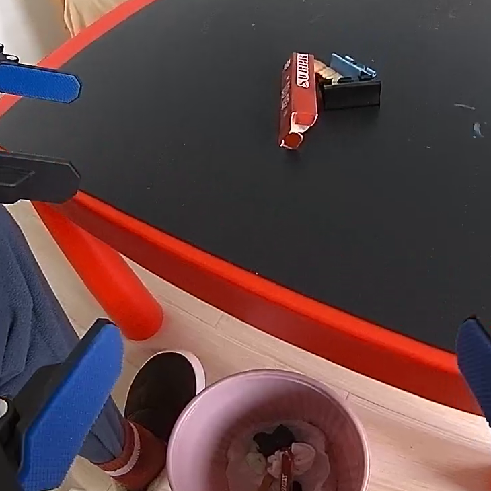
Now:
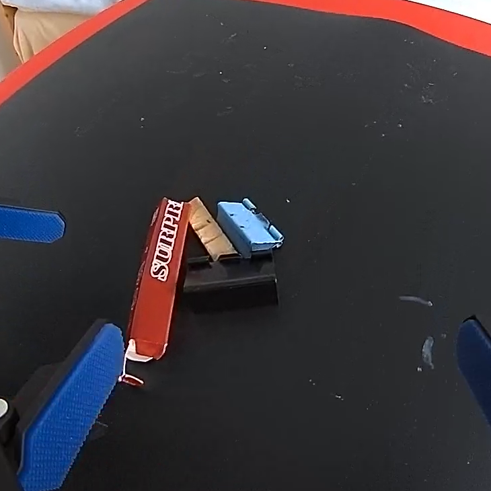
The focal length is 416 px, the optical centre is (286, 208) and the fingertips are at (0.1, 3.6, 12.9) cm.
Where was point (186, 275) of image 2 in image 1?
[322, 83]
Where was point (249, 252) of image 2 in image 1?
[357, 77]
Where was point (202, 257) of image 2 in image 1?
[326, 80]
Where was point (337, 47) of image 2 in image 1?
out of view
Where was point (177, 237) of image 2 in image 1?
[309, 68]
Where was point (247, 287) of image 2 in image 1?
[364, 87]
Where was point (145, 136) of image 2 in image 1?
[258, 33]
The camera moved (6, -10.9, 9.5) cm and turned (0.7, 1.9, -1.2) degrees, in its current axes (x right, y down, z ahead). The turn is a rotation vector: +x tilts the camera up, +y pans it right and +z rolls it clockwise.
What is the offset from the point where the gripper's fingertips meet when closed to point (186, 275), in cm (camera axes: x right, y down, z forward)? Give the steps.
Match in image 1: (322, 83)
Lens distortion: small
Without the rotation = (322, 83) rotated by (-0.7, -1.9, 1.2) degrees = (311, 89)
Parallax in y = 89 - 275 = -186 px
Pixels from centre = 89 - 208 = -119 px
Depth = (focal length · move down - pixels from centre · move ahead) / parallax = (416 · (-10.9) - (-119) · 9.5) / (-186) = (-4534.4 - (-1130.5)) / (-186) = -3403.9 / (-186) = 18.3 cm
Right of the camera = (x - centre x) · depth / focal length = (186 - 286) · 18.3 / 416 = -4.4 cm
Down from the camera = (y - centre y) · depth / focal length = (275 - 208) · 18.3 / 416 = 2.9 cm
Offset = (right, down, depth) - fingertips = (-4.4, 2.9, 18.3) - (0.1, 3.6, 12.9) = (-4.5, -0.7, 5.4) cm
Between the fingers? no
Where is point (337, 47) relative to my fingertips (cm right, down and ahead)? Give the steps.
Match in image 1: out of view, so can't triangulate
Depth ≈ 32.8 cm
Right of the camera ≈ 4.2 cm
Down from the camera ≈ -13.4 cm
Offset = (right, down, depth) - fingertips = (4.2, -13.4, 32.8) - (0.1, 3.6, 12.9) = (4.1, -17.0, 19.9) cm
Between the fingers? no
